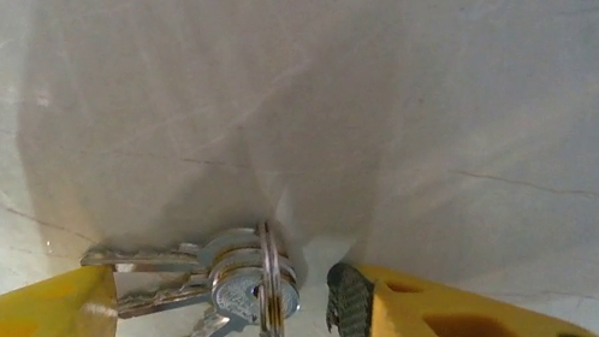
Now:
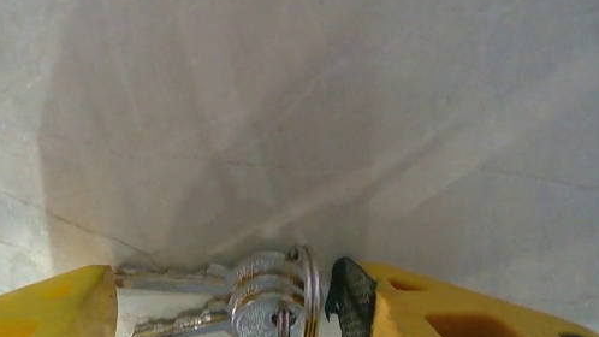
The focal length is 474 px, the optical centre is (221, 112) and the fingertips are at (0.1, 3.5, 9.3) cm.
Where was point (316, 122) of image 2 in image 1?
[280, 122]
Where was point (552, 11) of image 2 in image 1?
[542, 11]
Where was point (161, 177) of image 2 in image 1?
[118, 172]
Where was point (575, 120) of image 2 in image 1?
[554, 126]
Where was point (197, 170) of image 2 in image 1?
[155, 167]
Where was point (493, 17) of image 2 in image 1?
[477, 16]
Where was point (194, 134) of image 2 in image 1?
[149, 131]
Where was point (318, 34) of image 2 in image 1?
[283, 30]
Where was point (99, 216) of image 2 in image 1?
[55, 208]
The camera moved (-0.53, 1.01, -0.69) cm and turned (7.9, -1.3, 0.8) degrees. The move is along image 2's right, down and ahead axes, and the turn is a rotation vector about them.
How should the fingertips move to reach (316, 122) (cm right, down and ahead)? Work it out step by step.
Same point in image 1: (280, 122)
Lens distortion: small
Without the rotation = (280, 122) rotated by (-7.9, 1.3, -0.8) degrees = (292, 187)
Disparity in y = 187 - 122 = 65 px
Pixels from centre = 187 - 112 = 75 px
Depth = (focal length · move down - pixels from centre · move ahead) / disparity = (474 · 1.01 - 75 · (-0.69)) / 65 = (478.74 - (-51.75)) / 65 = 530.49 / 65 = 8.2 cm
Right of the camera = (x - centre x) · depth / focal length = (316 - 221) · 8.2 / 474 = 1.6 cm
Down from the camera = (y - centre y) · depth / focal length = (122 - 112) · 8.2 / 474 = 0.2 cm
Offset = (right, down, depth) - fingertips = (1.6, 0.2, 8.2) - (0.1, 3.5, 9.3) = (1.5, -3.3, -1.1) cm
Between the fingers? no
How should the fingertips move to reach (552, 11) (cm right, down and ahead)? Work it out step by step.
Same point in image 1: (542, 11)
Lens distortion: small
Without the rotation = (542, 11) rotated by (-7.9, 1.3, -0.8) degrees = (550, 72)
Disparity in y = 72 - 11 = 61 px
Pixels from centre = 72 - 112 = -40 px
Depth = (focal length · move down - pixels from centre · move ahead) / disparity = (474 · 1.01 - (-40) · (-0.69)) / 61 = (478.74 - 27.6) / 61 = 451.14 / 61 = 7.4 cm
Right of the camera = (x - centre x) · depth / focal length = (552 - 221) · 7.4 / 474 = 5.2 cm
Down from the camera = (y - centre y) · depth / focal length = (11 - 112) · 7.4 / 474 = -1.6 cm
Offset = (right, down, depth) - fingertips = (5.2, -1.6, 7.4) - (0.1, 3.5, 9.3) = (5.1, -5.1, -1.9) cm
Between the fingers? no
